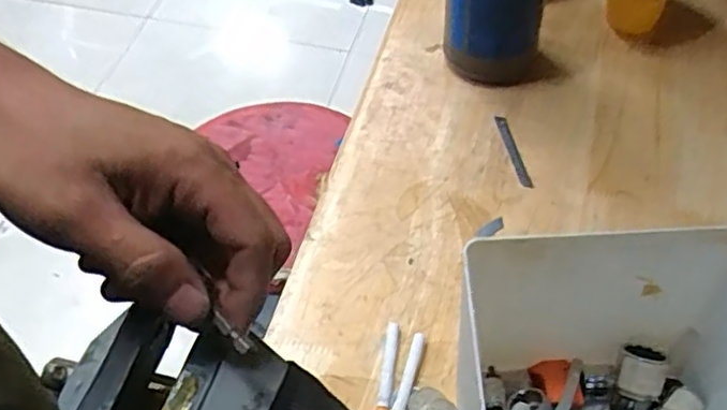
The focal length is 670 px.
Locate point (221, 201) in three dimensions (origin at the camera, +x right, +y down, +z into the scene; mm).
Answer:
(-53, -1, 264)

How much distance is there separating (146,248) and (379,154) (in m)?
0.323

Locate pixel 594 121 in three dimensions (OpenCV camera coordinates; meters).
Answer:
(0.198, -0.071, 0.560)

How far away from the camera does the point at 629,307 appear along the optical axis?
1.169 ft

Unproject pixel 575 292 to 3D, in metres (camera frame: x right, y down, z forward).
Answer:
(0.113, 0.047, 0.346)

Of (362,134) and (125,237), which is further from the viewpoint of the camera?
(362,134)

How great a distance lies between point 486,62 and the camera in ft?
1.892

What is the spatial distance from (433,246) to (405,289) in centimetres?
4.3

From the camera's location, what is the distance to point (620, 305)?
35.5 cm

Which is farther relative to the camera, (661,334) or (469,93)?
(469,93)

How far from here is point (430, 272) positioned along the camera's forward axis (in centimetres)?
48.1

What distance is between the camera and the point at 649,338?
38.1cm

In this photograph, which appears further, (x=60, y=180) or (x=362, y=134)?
(x=362, y=134)

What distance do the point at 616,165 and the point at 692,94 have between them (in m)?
0.108

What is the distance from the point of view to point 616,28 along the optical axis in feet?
2.040

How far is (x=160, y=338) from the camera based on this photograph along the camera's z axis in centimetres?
30.4

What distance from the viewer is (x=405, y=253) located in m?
0.495

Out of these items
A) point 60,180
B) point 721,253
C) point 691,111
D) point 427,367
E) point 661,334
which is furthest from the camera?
point 691,111

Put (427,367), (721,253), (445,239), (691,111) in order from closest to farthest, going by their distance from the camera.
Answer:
(721,253)
(427,367)
(445,239)
(691,111)

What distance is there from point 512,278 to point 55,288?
0.447 m

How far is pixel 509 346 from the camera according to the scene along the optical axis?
0.389m

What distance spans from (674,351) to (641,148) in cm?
21.2

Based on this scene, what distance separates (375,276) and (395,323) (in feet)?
0.139
